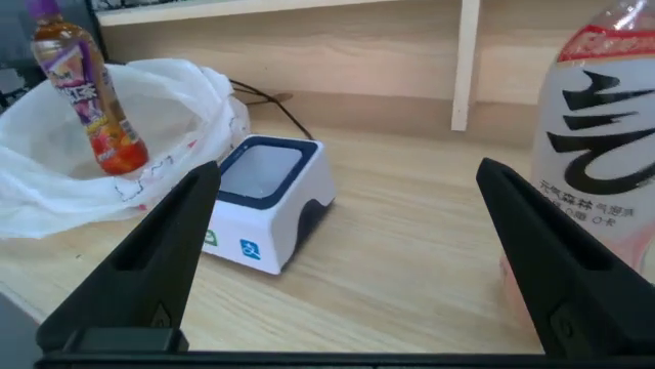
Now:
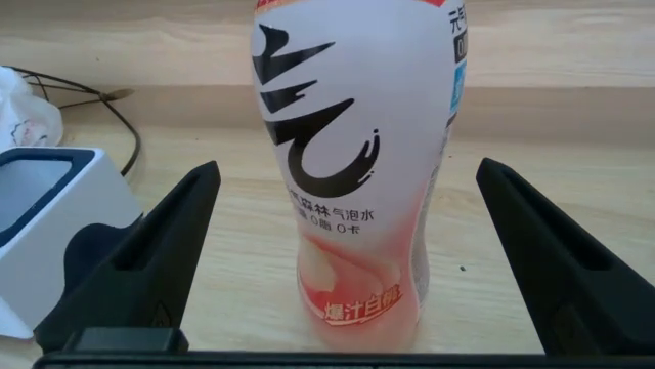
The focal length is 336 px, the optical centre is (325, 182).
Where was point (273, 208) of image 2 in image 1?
[445, 206]
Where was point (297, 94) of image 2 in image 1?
[612, 120]
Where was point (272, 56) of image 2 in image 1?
[596, 93]
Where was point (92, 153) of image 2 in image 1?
[315, 145]
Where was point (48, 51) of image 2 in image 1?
[229, 60]
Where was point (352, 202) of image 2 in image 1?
[620, 200]
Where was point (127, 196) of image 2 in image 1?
[330, 181]
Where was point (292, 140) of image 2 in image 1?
[586, 150]
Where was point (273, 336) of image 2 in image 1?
[468, 307]
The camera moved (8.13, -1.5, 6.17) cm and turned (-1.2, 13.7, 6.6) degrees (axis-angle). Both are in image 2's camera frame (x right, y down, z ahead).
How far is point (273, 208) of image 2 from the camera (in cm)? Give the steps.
Same point in image 1: (445, 206)
Lens distortion: small
Corrected for the turn = (445, 206) rotated by (1.2, -13.7, -6.6) degrees = (362, 189)
Shift in x = 362 - 273 = 89 px
Pixels from centre = 362 - 325 = 37 px
Depth = (focal length · move right - pixels from centre · move ahead) / shift = (336 · 8.13 - 37 · 6.17) / 89 = (2731.68 - 228.29) / 89 = 2503.39 / 89 = 28.1 cm
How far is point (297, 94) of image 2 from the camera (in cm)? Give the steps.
Same point in image 1: (612, 120)
Lens distortion: small
Corrected for the turn = (612, 120) rotated by (1.2, -13.7, -6.6) degrees = (488, 99)
Shift in x = 488 - 297 = 191 px
Pixels from centre = 488 - 325 = 163 px
Depth = (focal length · move right - pixels from centre · move ahead) / shift = (336 · 8.13 - 163 · 6.17) / 191 = (2731.68 - 1005.71) / 191 = 1725.97 / 191 = 9.0 cm
